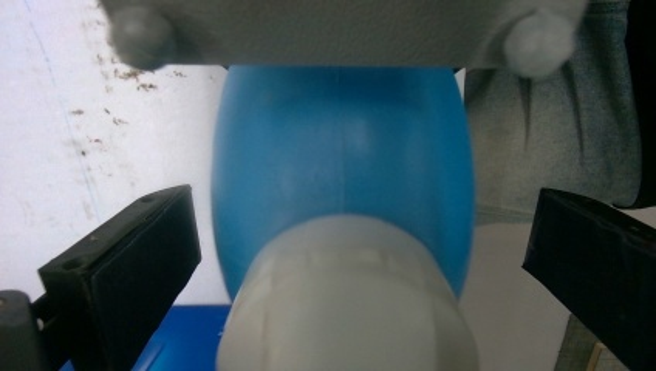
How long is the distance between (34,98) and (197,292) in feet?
0.649

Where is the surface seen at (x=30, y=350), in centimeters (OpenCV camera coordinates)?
(-4.4, 2.4, 4.9)

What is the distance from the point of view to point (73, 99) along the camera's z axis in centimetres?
24.7

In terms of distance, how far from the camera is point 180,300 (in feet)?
0.998

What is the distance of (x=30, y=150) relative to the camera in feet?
0.856

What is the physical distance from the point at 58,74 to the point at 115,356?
0.262 m

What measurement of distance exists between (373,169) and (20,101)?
28.9 cm

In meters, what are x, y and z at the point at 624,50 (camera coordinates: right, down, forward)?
(0.274, -0.126, 0.309)

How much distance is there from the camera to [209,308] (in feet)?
0.995

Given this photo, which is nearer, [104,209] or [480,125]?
[104,209]

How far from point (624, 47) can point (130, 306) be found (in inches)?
16.69

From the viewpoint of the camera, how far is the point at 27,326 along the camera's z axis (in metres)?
0.051

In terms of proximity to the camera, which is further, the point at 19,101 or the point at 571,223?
the point at 19,101

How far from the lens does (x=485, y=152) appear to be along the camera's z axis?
0.366m

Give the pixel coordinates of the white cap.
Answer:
[348, 302]

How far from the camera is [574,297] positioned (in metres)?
0.079

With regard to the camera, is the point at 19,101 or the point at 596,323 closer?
the point at 596,323

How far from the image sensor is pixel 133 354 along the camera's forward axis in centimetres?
7.0
